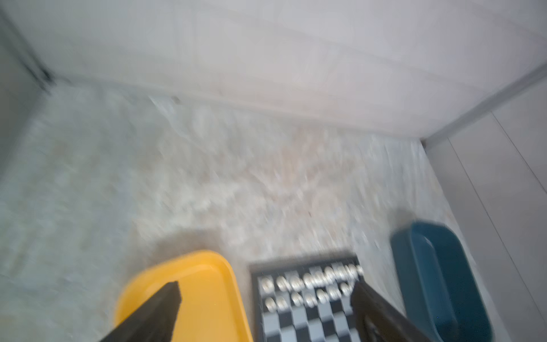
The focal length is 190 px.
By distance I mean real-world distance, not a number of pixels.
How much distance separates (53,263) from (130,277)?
11.7 cm

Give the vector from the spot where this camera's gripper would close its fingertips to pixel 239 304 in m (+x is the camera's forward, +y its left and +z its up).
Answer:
(0.202, 0.037, -0.126)

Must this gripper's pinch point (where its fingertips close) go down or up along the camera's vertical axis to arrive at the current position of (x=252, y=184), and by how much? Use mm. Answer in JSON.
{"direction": "up", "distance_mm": 45}

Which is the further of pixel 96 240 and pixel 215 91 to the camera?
pixel 215 91

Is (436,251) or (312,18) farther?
(436,251)

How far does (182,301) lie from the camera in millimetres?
330

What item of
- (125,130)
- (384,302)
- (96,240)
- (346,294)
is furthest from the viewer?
(125,130)

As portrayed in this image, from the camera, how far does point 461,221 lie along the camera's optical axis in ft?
2.120

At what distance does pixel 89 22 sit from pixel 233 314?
23.27 inches

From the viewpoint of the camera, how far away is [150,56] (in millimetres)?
441

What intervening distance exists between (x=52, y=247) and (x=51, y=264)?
0.026 metres

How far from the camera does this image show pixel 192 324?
32.2cm

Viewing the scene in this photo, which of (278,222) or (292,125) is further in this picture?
(292,125)

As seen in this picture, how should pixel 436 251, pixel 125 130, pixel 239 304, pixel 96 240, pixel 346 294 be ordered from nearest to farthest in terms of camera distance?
pixel 239 304 < pixel 96 240 < pixel 346 294 < pixel 125 130 < pixel 436 251

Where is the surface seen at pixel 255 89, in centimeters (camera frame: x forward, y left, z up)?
(53.3, 2.4, 24.0)

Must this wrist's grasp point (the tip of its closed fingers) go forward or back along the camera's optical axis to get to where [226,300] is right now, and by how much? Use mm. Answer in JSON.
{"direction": "forward", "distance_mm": 253}

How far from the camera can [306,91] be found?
0.546 m

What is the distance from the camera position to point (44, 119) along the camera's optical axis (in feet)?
1.279

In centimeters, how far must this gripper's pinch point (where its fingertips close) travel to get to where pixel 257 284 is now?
29.1

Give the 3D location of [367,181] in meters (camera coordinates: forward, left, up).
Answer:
(0.564, -0.307, 0.002)

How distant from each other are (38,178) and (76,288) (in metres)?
0.205

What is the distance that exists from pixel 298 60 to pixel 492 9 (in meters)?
0.390

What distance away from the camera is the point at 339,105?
596 millimetres

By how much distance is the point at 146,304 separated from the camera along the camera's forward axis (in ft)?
0.245

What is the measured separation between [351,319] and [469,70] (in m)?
0.662

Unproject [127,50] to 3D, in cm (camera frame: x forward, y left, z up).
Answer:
(42.5, 30.4, 27.5)

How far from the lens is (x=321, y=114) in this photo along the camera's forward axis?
2.044 feet
